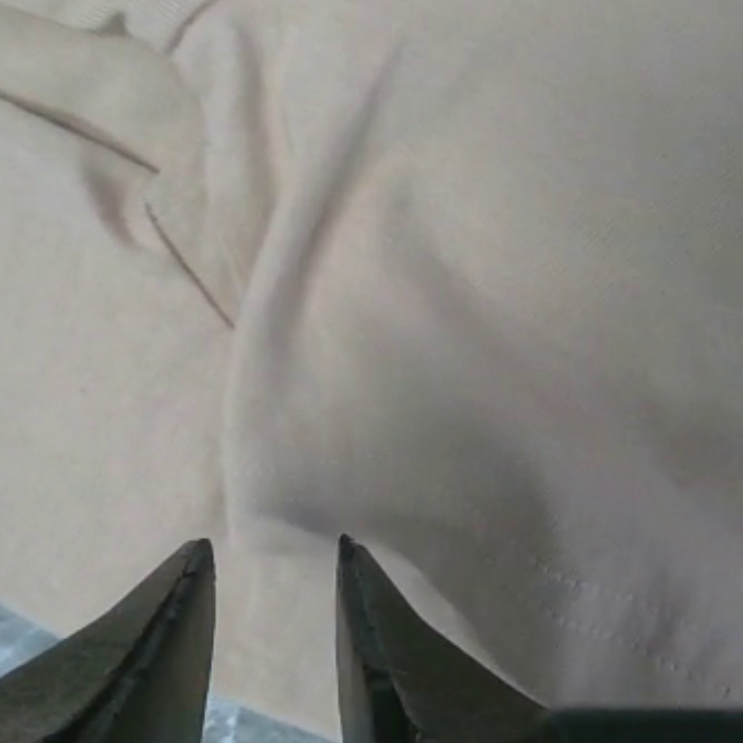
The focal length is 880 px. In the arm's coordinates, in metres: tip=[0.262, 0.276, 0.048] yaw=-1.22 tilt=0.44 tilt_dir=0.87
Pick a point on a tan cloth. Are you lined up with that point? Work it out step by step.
Tan cloth: pixel (588, 232)
Spot straight below the gripper: (310, 481)
Gap right in the image ≈ 0.046 m
Gap up in the image ≈ 0.050 m
Image right, in the arm's axes = (cos(yaw), sin(yaw)) = (cos(-1.22), sin(-1.22)) = (0.344, -0.939)
Image up, in the arm's axes = (-sin(yaw), cos(yaw)) = (0.939, 0.344)
Move = gap right · image right + gap up · image up = 0.046 · (0.344, -0.939) + 0.050 · (0.939, 0.344) = (0.063, -0.026) m
Target = tip + move = (0.262, 0.276) + (0.063, -0.026) = (0.325, 0.250) m
Length of the move = √(0.063² + (-0.026)²) = 0.068 m
Lined up (within 0.02 m)? 0.068 ≥ 0.02, so no
